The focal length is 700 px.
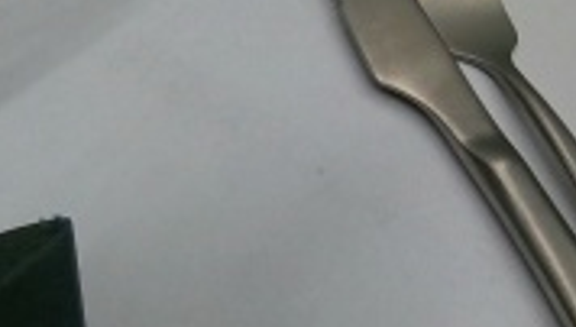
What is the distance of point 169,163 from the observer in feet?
0.505

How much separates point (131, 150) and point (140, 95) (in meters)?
0.016

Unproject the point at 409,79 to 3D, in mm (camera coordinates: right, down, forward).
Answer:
(29, -20, 166)

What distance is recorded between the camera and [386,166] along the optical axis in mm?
154

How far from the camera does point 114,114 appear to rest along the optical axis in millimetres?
162

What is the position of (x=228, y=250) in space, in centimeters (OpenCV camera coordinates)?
(-1.1, 1.7, 14.0)

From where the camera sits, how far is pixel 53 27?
179 mm

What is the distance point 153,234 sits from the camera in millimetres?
143

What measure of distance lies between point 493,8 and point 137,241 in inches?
4.32

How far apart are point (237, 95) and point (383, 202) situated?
1.72 inches

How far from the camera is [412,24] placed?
176mm

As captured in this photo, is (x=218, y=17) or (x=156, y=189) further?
(x=218, y=17)

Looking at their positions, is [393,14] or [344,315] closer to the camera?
[344,315]

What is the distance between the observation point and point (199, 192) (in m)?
0.149

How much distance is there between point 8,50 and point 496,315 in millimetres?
126

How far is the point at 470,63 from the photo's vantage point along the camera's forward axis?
0.174 meters

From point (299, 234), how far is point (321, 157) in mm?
21

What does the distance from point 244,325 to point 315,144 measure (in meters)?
0.046

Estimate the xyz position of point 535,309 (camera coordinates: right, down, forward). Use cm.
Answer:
(4.9, 2.9, 13.3)

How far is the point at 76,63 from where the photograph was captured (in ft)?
0.563
